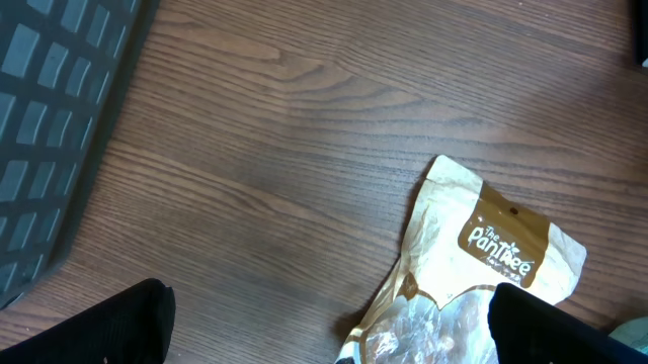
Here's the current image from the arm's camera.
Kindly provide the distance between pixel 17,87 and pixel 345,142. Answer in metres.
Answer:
They're about 0.217 m apart.
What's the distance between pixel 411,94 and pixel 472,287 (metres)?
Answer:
My estimate is 0.168 m.
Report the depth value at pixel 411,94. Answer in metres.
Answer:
Close to 0.289 m.
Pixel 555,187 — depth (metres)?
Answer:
0.286 m.
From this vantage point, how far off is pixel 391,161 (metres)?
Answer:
Roughly 0.289 m from the viewpoint.
